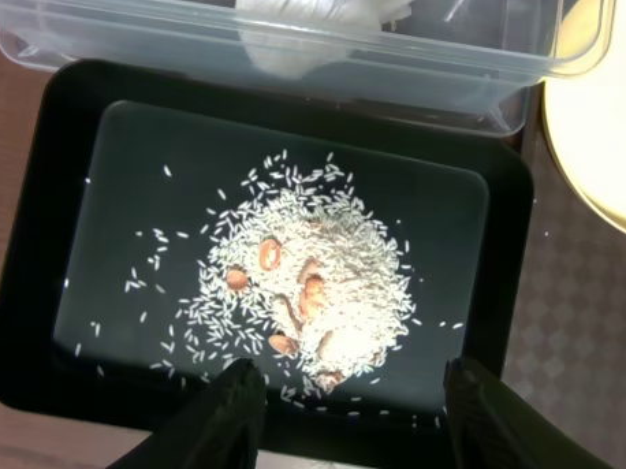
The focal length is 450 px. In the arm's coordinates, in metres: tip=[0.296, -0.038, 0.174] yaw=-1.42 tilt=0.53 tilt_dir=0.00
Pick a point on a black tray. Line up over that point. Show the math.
Black tray: pixel (122, 114)
Where the gripper would land: (321, 297)
Error right in the image ≈ -0.123 m
Error up in the image ≈ 0.111 m
Image right, in the arm's axes = (cos(yaw), sin(yaw)) = (cos(-1.42), sin(-1.42)) = (0.150, -0.989)
Image up, in the arm's axes = (-sin(yaw), cos(yaw)) = (0.989, 0.150)
Move = error right × image right + error up × image up = -0.123 × (0.150, -0.989) + 0.111 × (0.989, 0.150) = (0.091, 0.138) m
Goal = tip + move = (0.296, -0.038) + (0.091, 0.138) = (0.387, 0.100) m
Length of the move = √(0.091² + 0.138²) = 0.165 m
Lined up to begin with (within 0.02 m)? 0.165 ≥ 0.02, so no
